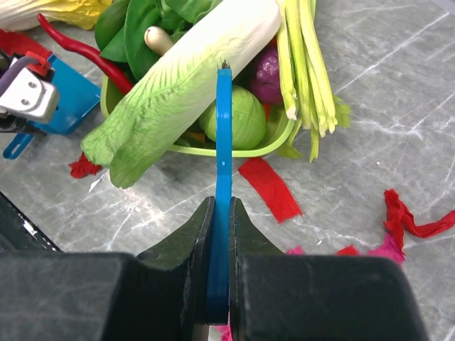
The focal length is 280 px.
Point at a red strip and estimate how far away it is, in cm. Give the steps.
Location: (257, 170)
Edge pixels: (248, 160), (292, 217)
Apparent size = √((292 − 248)² + (217 − 160)²) = 72 px
Actual size ≈ 11.1 cm
Distance from the camera = focal length × actual size ÷ apparent size = 280 × 11.1 ÷ 72 = 43.2 cm
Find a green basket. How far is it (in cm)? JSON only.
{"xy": [272, 141], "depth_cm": 38.4}
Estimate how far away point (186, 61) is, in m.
0.317
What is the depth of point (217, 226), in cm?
11.7
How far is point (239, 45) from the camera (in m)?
0.326
